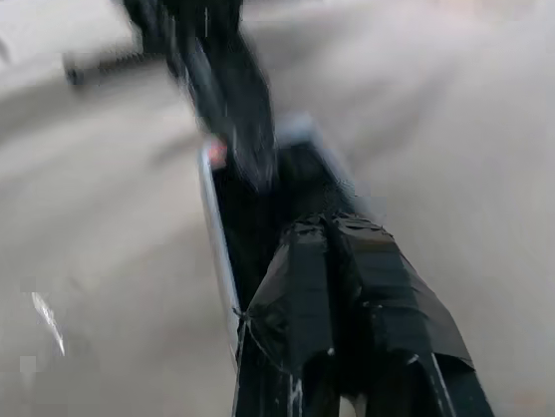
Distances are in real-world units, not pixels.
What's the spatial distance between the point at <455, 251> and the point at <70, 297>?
Close to 14.7 centimeters.

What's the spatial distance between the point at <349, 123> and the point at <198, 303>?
Close to 11.2 centimeters.

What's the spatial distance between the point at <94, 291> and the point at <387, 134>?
Close to 14.4 centimeters.

